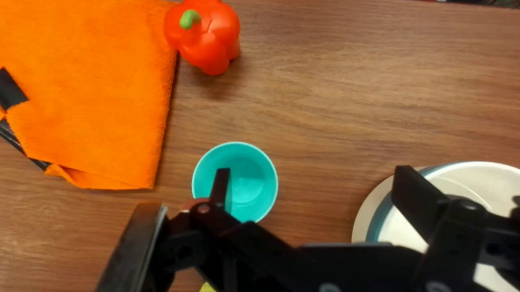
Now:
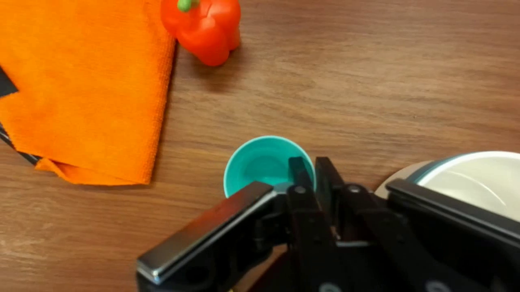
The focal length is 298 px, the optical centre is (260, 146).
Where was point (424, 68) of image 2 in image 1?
[417, 77]
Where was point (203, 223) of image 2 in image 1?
on the gripper
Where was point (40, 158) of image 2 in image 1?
[50, 164]
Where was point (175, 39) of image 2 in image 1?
[177, 51]
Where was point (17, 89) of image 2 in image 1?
[27, 98]
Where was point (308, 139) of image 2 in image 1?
[304, 146]
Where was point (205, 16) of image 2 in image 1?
[206, 31]
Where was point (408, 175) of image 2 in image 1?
hidden
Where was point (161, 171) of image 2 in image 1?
[164, 176]
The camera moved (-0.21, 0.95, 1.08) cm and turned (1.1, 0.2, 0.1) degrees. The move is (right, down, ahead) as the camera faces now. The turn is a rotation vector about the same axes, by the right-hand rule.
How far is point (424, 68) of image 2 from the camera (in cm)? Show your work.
In image 1: (417, 77)
Lens distortion: small
Without the rotation = (417, 77) rotated by (-1.1, -0.2, -0.1) degrees = (415, 83)
Disparity in y = 83 - 68 = 15 px
Pixels from centre = 83 - 146 = -63 px
Depth = (focal length * move down - pixels from centre * move ahead) / disparity = (298 * 0.95 - (-63) * 1.08) / 15 = (283.1 - (-68.04)) / 15 = 351.14 / 15 = 23.4 cm
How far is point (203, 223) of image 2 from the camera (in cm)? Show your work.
In image 1: it moves with the camera, so can't triangulate
Estimated depth ≈ 10.3 cm
